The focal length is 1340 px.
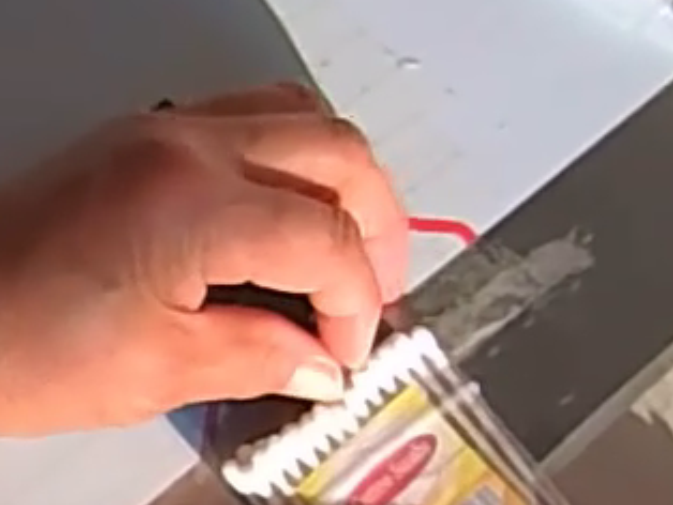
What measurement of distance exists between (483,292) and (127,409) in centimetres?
10.7

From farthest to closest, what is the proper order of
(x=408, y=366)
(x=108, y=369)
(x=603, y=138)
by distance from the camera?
(x=603, y=138) > (x=408, y=366) > (x=108, y=369)

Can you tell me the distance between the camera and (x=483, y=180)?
37.4cm

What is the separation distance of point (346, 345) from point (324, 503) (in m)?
0.039

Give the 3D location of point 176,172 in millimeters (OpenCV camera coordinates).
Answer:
(-34, -17, 288)

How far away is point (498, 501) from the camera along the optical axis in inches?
12.89

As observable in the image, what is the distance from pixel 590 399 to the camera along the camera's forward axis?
347mm

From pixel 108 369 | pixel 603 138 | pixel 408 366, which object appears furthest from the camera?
pixel 603 138

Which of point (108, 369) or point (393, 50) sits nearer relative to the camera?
point (108, 369)

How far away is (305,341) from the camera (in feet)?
1.085

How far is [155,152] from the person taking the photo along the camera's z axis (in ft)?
0.952

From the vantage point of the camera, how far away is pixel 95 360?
293 millimetres

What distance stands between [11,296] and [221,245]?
4.7 centimetres

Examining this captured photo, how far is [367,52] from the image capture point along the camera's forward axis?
39.0 cm

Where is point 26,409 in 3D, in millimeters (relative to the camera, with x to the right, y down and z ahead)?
(-69, 35, 298)

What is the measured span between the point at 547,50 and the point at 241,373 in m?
0.139

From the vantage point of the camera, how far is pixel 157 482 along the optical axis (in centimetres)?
33.8

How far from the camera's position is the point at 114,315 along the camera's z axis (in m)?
0.290

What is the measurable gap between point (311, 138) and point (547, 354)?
0.088 meters

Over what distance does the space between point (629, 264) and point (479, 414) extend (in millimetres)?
62

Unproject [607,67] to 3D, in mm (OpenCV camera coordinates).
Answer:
(78, -53, 385)

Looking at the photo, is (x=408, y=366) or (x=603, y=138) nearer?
(x=408, y=366)

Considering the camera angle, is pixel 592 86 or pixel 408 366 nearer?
pixel 408 366
